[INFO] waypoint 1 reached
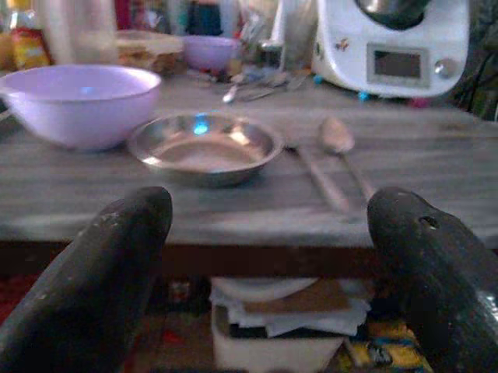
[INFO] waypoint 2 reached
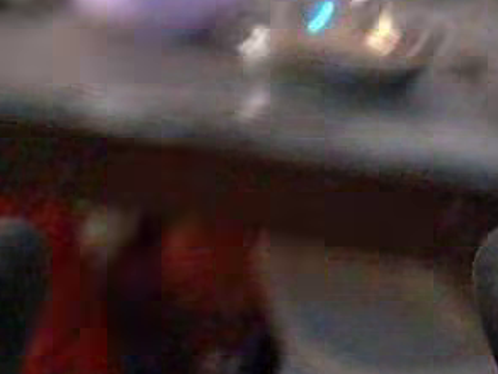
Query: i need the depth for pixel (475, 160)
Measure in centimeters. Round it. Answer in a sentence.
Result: The photo places pixel (475, 160) at a depth of 35 cm.
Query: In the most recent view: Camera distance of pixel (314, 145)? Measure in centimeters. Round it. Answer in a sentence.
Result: The distance between the lens and pixel (314, 145) is 35 cm.
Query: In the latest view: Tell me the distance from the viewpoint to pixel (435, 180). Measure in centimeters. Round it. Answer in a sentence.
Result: The camera sees pixel (435, 180) at a depth of 35 cm.
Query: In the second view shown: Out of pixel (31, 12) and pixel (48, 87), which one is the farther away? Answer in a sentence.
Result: Comparing pixel (31, 12) with pixel (48, 87), the object at greater depth is pixel (31, 12).
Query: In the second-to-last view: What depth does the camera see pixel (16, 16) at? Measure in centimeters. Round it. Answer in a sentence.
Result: Looking through the camera, pixel (16, 16) is about 47 cm away.
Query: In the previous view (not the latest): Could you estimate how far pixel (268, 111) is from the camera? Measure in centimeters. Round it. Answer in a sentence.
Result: From where the picture was taken, pixel (268, 111) is about 49 cm away.
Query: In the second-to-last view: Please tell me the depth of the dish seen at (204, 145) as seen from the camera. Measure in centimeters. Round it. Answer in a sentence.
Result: In camera coordinates, the dish seen at (204, 145) has a depth of 34 cm.
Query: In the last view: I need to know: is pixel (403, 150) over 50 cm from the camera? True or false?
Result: False
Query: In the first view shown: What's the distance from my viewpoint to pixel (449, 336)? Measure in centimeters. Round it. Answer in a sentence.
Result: Looking through the camera, pixel (449, 336) is about 6 cm away.
